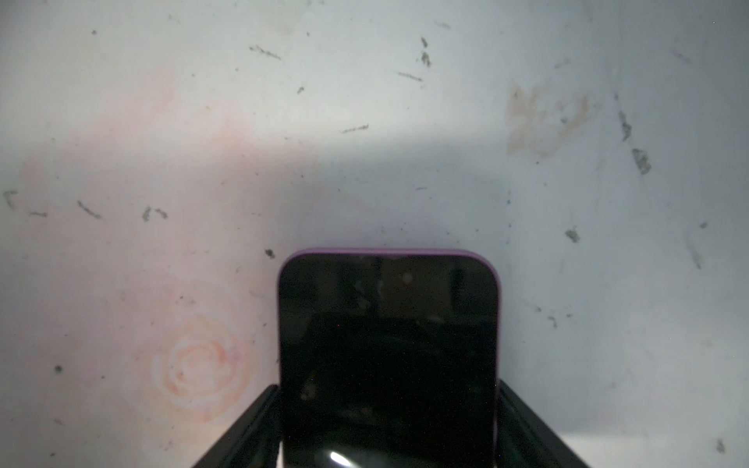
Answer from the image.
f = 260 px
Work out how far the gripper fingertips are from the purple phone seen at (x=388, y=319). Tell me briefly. Measured at the fingertips, my distance to the purple phone seen at (x=388, y=319) is 1.2 inches.
